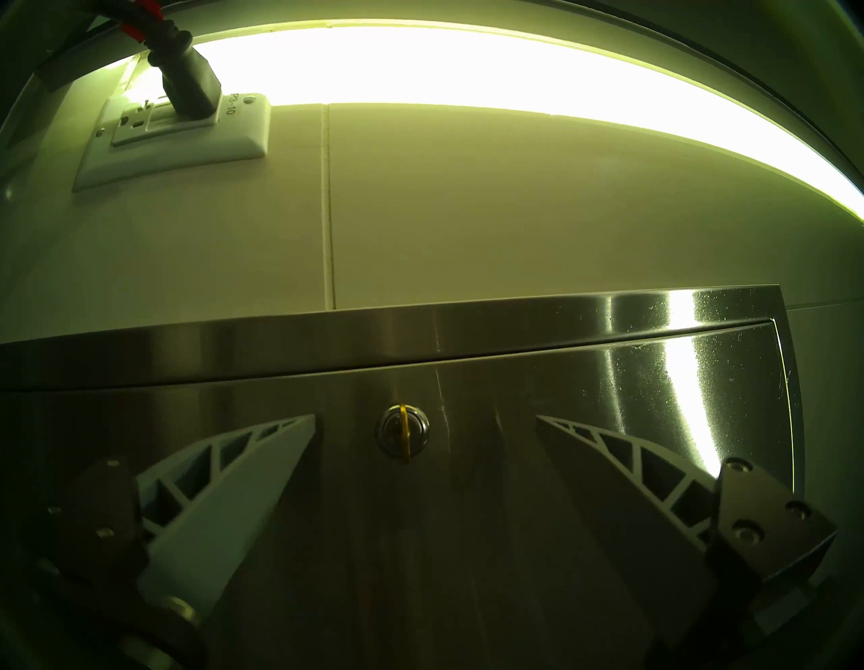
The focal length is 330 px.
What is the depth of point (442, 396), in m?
0.139
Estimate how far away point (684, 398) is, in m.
0.156
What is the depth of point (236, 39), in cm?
14.5
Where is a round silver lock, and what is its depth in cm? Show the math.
Pixel: (403, 427)
Opposite edges: (390, 456), (414, 407)
Apparent span = sqrt((414 - 390)^2 + (456 - 407)^2) = 55 px
Actual span ≈ 2.2 cm
Distance = focal length * actual span / apparent span = 330 * 2.2 / 55 = 13.2 cm
